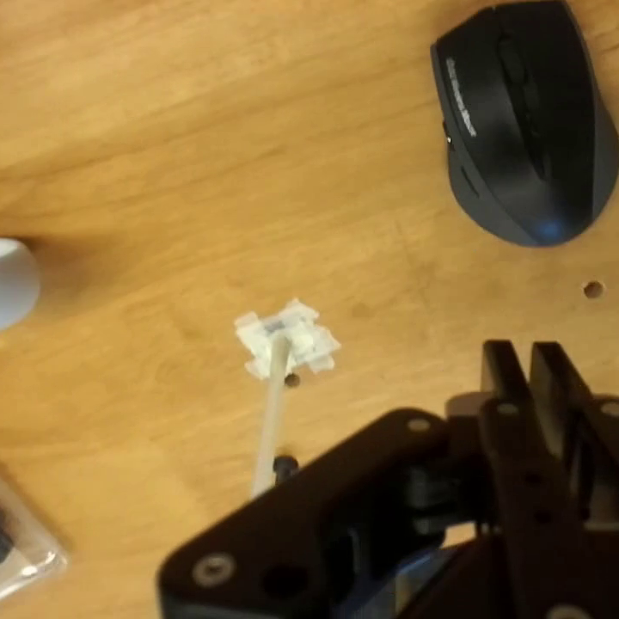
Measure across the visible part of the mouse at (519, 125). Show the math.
True span ≈ 6.8 cm
Endpoints: (445, 136), (609, 113)
Span in the image = √((609 - 445)² + (136 - 113)²) = 166 px
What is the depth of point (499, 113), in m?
0.230
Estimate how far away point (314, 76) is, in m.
0.255
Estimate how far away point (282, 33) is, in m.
0.246
